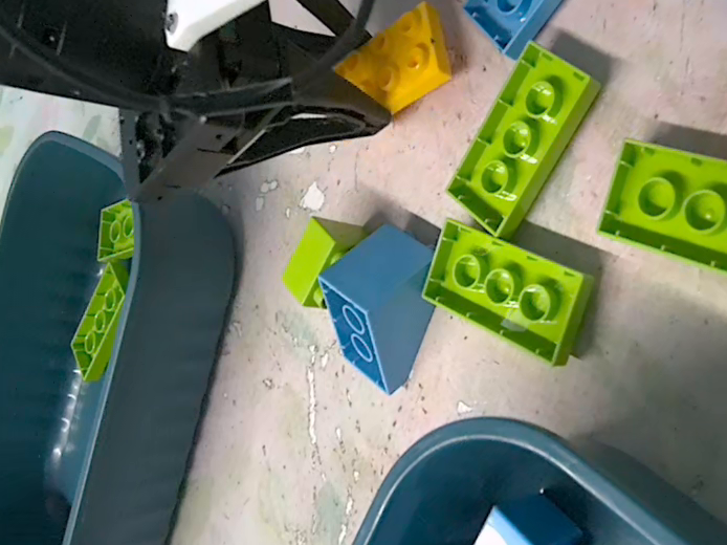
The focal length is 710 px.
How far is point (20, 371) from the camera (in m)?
0.45
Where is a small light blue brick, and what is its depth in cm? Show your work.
Position in the image: (372, 286)
Edges: (348, 253), (421, 342)
Size in pixels = sqrt((421 - 348)^2 + (342 - 253)^2) = 115 px
Real size ≈ 4.6 cm
Depth = focal length * real size / size in pixels = 710 * 4.6 / 115 = 28.4 cm
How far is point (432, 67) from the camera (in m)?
0.29
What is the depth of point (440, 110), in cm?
30.7
